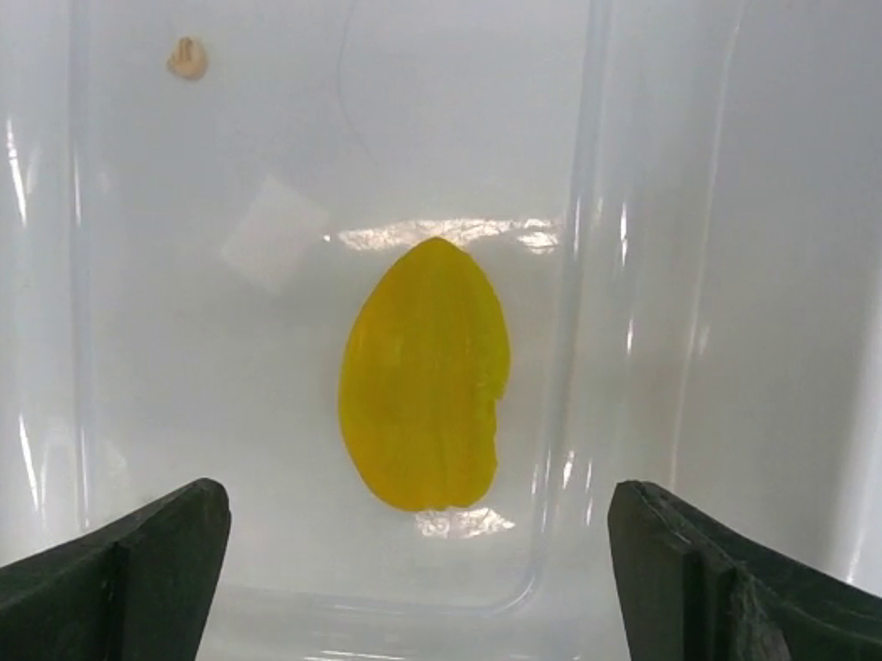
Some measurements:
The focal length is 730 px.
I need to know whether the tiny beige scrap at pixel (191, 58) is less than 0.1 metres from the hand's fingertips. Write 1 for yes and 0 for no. 0
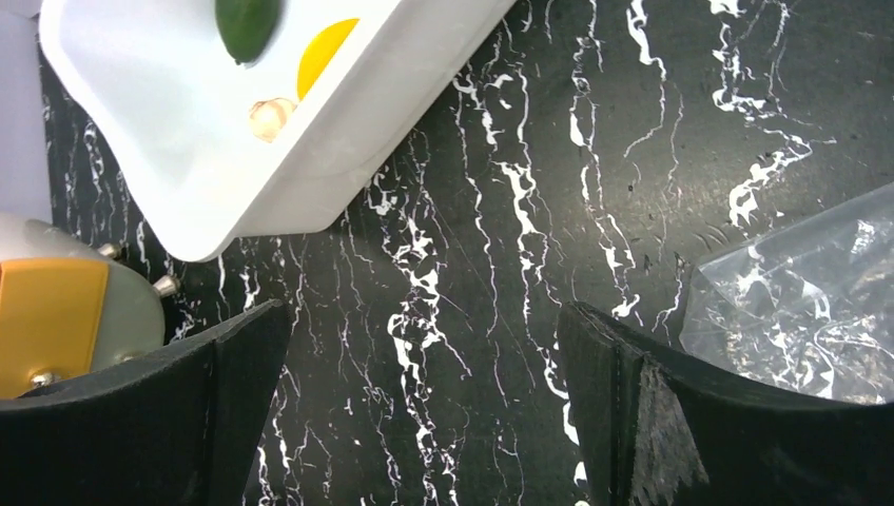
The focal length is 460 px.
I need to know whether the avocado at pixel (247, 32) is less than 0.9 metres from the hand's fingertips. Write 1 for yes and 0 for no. 1
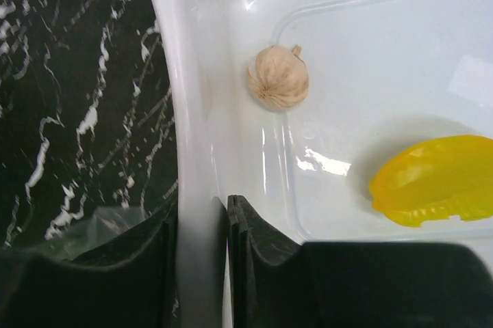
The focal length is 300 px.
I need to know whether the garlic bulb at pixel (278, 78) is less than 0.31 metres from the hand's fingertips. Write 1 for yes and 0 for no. 1
